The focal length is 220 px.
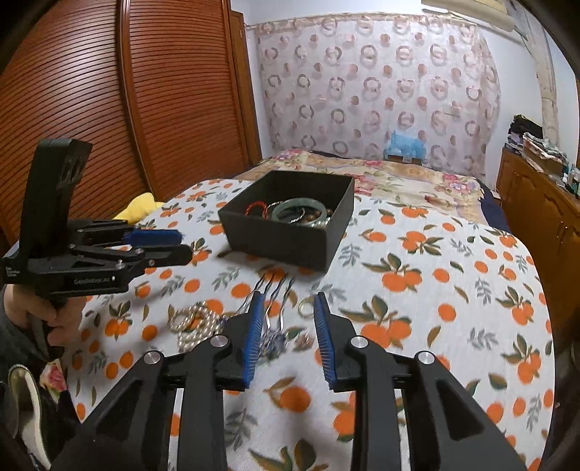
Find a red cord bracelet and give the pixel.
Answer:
(256,207)

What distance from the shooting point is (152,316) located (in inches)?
8.09

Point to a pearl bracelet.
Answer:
(194, 324)

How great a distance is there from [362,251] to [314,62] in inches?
84.31

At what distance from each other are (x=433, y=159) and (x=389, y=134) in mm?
469

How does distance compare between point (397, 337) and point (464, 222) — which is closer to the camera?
point (397, 337)

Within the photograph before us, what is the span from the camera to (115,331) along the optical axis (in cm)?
18.7

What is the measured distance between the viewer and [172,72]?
2.334ft

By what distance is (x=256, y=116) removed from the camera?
2022mm

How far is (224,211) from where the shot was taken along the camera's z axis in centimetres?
25.4

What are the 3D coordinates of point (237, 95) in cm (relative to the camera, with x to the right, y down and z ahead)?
(-31.5, -92.4, 113.8)

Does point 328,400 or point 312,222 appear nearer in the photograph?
point 328,400

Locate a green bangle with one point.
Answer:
[301, 213]

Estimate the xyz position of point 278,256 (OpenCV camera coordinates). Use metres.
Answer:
(-0.012, 0.013, 0.246)

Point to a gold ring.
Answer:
(306,308)

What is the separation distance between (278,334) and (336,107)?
6.999 ft

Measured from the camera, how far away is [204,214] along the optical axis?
37.0 centimetres

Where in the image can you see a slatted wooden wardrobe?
[109, 108]

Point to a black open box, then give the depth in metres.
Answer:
[290,239], 0.220 metres

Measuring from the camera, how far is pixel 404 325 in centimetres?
16.7

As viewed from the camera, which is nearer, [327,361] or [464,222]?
[327,361]

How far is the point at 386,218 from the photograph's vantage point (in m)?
0.292

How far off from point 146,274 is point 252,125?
207.8 centimetres
